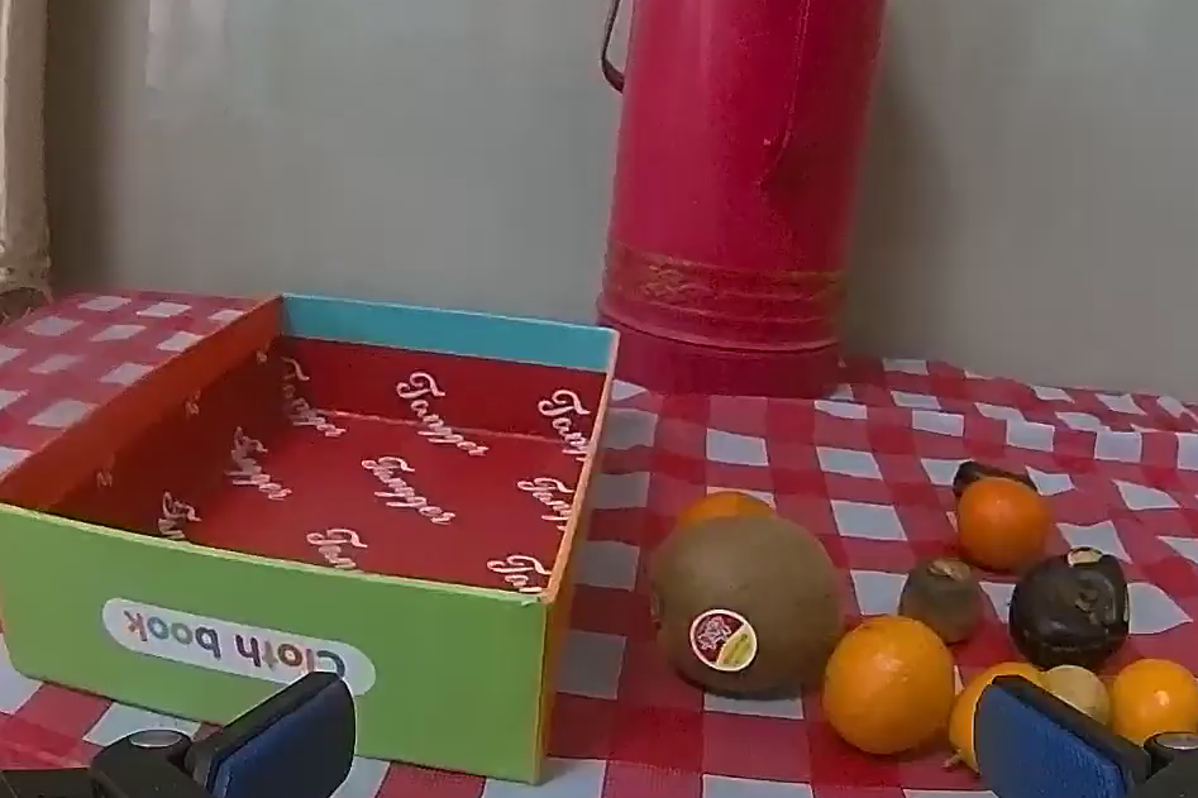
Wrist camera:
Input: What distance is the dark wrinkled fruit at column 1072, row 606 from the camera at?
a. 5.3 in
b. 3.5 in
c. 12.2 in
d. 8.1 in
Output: c
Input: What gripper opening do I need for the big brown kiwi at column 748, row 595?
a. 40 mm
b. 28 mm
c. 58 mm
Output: c
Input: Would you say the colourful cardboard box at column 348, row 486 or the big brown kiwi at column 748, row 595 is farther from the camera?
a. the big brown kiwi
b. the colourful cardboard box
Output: b
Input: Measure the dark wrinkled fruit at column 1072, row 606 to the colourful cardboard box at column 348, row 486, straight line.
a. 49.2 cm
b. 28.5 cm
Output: b
